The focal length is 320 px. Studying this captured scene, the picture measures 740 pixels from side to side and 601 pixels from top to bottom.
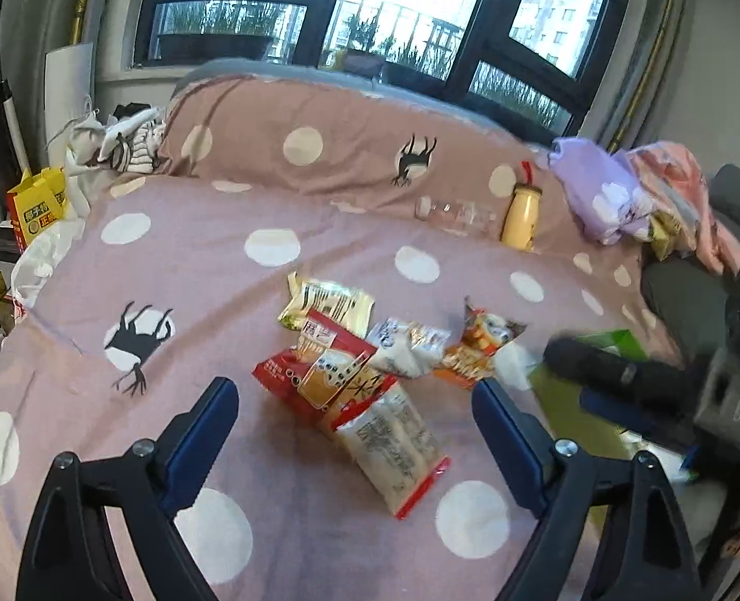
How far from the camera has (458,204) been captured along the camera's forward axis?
0.571 meters

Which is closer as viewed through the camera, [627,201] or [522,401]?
[522,401]

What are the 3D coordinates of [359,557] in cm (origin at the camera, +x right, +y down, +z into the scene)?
(-0.5, 17.4, 16.6)

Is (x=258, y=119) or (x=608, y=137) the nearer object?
(x=258, y=119)

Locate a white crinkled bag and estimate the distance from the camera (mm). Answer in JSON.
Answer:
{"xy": [406, 345], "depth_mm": 273}

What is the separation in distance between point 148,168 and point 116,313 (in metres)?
0.335

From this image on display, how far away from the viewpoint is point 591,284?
2.002 ft

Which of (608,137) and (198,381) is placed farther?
(608,137)

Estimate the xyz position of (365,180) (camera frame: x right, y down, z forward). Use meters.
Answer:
(-0.007, -0.214, 0.543)

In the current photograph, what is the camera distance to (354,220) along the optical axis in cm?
47.2

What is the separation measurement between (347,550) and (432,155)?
587 mm

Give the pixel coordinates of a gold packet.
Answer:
[327, 303]

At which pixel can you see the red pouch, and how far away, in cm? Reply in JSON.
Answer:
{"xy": [307, 371], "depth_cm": 22.0}

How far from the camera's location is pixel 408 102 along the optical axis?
20.46 inches

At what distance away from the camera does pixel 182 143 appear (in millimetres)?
435

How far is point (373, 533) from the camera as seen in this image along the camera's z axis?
0.598 ft

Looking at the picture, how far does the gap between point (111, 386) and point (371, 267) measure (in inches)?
12.40

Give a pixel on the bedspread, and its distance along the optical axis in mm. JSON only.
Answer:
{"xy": [160, 287], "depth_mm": 274}

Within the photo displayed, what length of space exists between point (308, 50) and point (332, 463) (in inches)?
45.82

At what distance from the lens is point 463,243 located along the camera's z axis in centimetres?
52.8

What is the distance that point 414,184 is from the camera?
55.9 cm
